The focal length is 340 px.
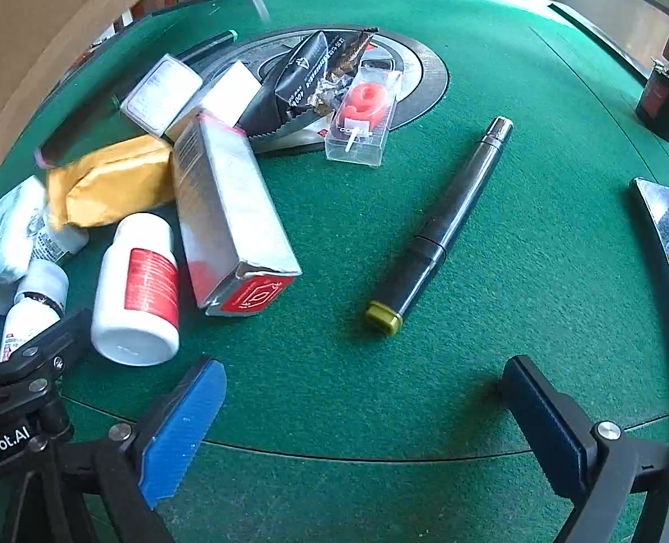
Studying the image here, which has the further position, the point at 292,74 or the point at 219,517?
the point at 292,74

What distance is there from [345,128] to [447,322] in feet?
0.352

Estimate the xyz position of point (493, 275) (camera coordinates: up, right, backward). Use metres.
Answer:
(-0.002, 0.066, -0.134)

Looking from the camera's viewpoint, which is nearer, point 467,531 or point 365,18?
point 467,531

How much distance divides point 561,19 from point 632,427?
1.984 ft

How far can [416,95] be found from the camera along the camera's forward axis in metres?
0.210

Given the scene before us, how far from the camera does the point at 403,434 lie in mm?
106

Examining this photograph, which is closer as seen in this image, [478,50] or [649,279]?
[649,279]

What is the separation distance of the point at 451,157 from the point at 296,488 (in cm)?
17.4

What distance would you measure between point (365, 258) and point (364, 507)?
0.097 metres

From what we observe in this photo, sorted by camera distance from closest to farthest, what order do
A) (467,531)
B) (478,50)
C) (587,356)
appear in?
1. (467,531)
2. (587,356)
3. (478,50)

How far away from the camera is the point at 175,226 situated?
163mm

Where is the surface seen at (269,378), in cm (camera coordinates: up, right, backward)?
(-3.9, -2.4, -12.1)

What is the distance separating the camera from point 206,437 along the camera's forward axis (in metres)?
0.110

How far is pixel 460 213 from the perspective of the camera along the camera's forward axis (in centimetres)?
14.1

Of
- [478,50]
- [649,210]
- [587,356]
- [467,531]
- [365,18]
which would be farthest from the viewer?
[365,18]

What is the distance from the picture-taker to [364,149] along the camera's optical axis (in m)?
0.167

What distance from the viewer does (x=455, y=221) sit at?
0.454ft

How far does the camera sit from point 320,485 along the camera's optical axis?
99 millimetres

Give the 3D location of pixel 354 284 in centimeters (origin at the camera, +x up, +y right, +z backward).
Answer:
(-0.5, 0.8, -13.8)

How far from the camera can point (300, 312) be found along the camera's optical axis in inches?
5.27

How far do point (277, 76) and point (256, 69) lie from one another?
0.110m

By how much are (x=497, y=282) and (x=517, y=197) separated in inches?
2.16
